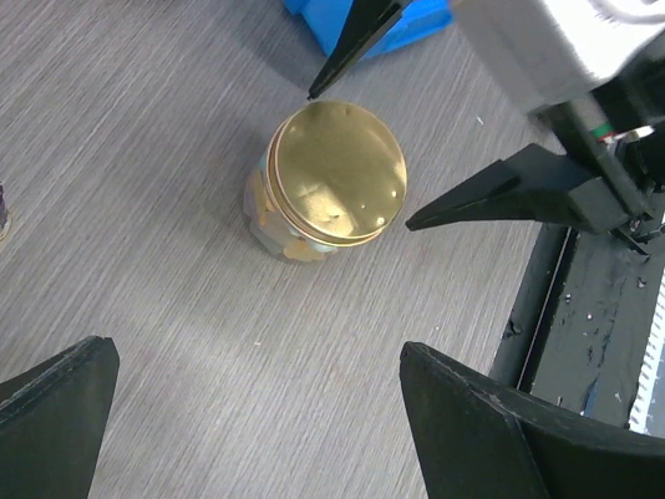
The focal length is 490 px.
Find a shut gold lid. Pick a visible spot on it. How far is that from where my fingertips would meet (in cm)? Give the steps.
Where the fingertips would meet: pixel (256, 350), depth ~ 14.9 cm
Shut gold lid: pixel (340, 172), depth ~ 27.6 cm
Forward = object depth - fingertip depth = 27.6 - 14.9 = 12.7 cm
Right of the fingertips ~ 4.5 cm
Down from the fingertips ~ -8.5 cm
Distance = sqrt(forward**2 + right**2 + down**2) = sqrt(12.7**2 + 4.5**2 + (-8.5)**2) = 15.9 cm
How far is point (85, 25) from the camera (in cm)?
30.9
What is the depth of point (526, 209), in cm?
21.2
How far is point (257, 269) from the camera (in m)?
0.322
